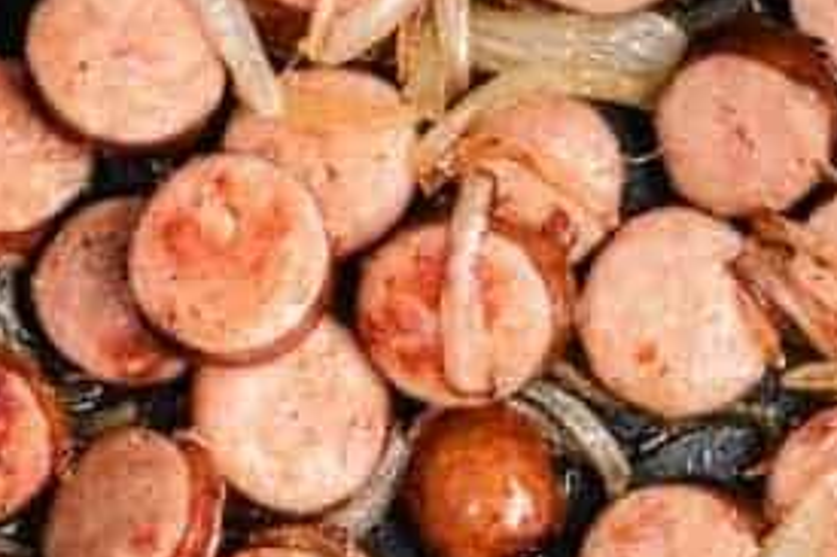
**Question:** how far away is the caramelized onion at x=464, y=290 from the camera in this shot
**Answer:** 0.73 meters

